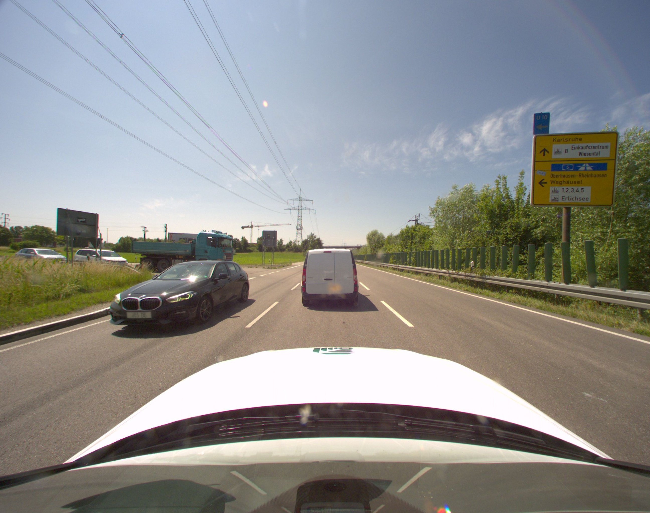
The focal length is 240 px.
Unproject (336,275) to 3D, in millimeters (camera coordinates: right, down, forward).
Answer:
(195, 604, 7184)

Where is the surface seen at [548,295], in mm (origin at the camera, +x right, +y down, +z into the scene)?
(6815, 1231, 7556)

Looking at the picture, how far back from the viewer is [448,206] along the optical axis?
18.4m

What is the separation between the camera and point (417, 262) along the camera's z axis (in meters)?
19.4

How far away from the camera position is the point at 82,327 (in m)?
5.45

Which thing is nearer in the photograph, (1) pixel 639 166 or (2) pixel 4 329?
(2) pixel 4 329

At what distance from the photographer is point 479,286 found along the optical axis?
11.1 meters

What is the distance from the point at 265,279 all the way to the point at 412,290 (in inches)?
377

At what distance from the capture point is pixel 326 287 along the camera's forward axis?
7152 mm

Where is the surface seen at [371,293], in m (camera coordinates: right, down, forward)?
(1.70, 1.53, 9.87)

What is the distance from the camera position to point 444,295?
9178mm

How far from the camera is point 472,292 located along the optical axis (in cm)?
995

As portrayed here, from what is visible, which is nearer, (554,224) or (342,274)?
(342,274)

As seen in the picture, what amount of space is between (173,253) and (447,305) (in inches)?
787

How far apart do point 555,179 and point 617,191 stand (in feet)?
13.2

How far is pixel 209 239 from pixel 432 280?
54.6 ft

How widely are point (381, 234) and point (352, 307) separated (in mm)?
49027

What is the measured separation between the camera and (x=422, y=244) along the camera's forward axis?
25.7m

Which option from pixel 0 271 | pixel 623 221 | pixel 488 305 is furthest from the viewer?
pixel 623 221

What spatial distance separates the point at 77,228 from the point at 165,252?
514 centimetres

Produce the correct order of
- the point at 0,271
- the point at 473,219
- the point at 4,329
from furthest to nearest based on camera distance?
the point at 473,219
the point at 0,271
the point at 4,329

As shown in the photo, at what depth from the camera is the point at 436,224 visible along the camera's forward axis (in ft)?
70.3
